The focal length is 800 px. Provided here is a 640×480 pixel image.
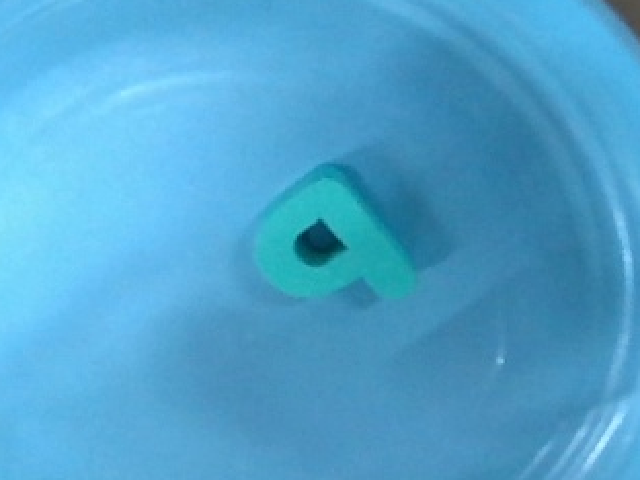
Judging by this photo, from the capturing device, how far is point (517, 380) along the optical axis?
0.180 m

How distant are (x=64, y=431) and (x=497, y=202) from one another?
0.113 meters

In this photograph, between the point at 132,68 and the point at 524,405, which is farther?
the point at 524,405

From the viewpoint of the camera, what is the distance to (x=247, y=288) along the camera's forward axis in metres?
0.173

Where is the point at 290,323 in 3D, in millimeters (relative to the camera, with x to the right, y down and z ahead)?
(-6, 19, 177)

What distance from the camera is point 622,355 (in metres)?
0.169

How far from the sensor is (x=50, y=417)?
18.6 centimetres

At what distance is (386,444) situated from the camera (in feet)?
0.619

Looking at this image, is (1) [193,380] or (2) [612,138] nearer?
(2) [612,138]

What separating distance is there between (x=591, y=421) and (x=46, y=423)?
0.415 feet

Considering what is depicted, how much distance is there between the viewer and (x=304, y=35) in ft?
0.495

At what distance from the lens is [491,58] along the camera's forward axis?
0.479 ft

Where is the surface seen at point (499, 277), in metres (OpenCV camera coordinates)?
(0.039, 0.008, 0.171)

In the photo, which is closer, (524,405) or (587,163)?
(587,163)

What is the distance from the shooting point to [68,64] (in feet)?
0.504

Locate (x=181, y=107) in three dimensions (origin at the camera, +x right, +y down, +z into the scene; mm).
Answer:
(-27, -26, 158)

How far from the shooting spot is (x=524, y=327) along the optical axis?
6.89 inches

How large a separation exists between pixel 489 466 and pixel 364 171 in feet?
0.265

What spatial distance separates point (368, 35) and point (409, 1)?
0.036 ft

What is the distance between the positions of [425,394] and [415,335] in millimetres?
16

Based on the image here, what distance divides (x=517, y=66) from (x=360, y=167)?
0.037 m

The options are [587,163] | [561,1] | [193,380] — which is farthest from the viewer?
[193,380]

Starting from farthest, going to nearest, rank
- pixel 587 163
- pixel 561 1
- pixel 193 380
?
pixel 193 380 > pixel 587 163 > pixel 561 1
